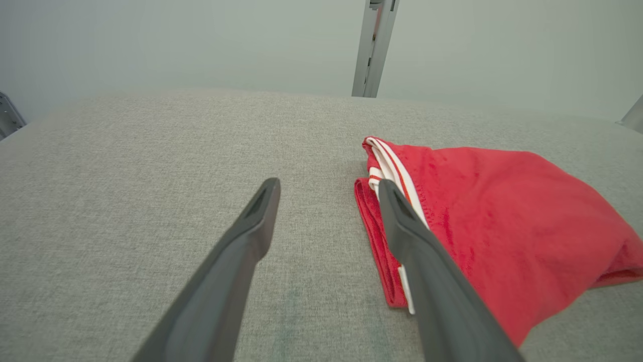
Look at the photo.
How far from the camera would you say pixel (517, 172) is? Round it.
21 cm
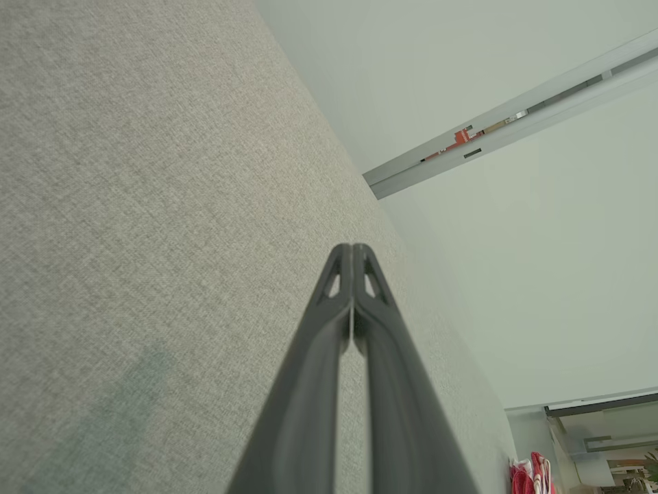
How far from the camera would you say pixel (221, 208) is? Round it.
20 cm
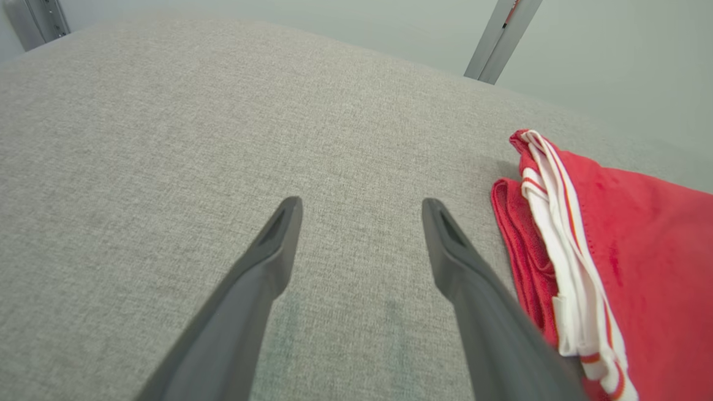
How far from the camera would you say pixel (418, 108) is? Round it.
27 cm
